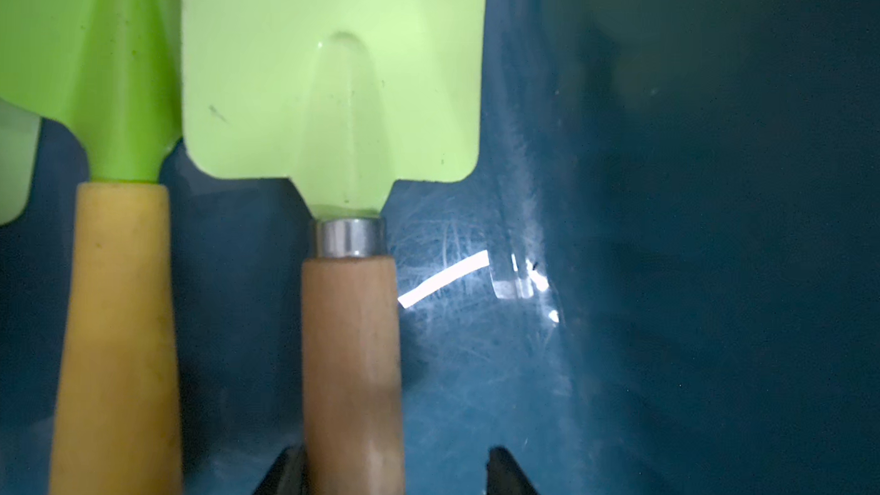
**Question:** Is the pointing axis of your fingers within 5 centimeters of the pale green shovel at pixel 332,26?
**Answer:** no

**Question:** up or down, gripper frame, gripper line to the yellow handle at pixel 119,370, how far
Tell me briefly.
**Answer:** Around 2.1 centimeters up, I think.

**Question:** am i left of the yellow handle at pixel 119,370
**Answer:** no

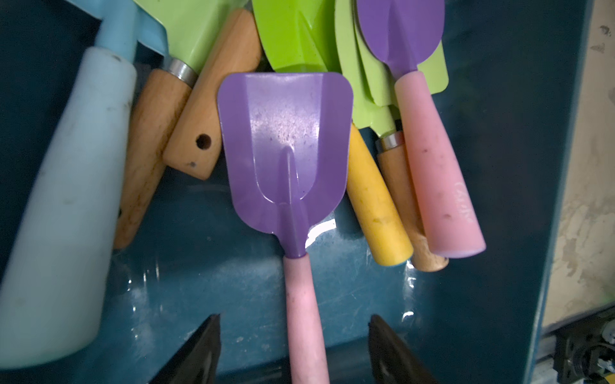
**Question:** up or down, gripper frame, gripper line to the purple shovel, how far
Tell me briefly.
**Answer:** Around 5.7 centimeters up, I think.

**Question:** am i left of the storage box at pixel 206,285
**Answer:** no

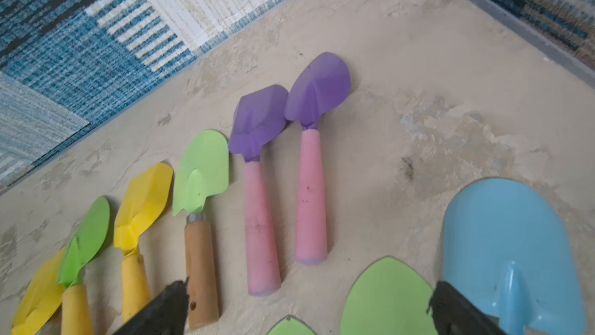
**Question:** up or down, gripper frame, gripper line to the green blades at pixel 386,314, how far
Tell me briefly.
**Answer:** Around 8.0 centimeters down, I think.

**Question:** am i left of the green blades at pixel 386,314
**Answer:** yes

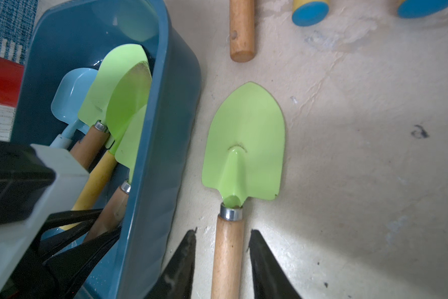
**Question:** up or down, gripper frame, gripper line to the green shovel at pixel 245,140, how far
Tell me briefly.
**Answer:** Around 2.7 centimeters up, I think.

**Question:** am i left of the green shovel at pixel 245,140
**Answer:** yes

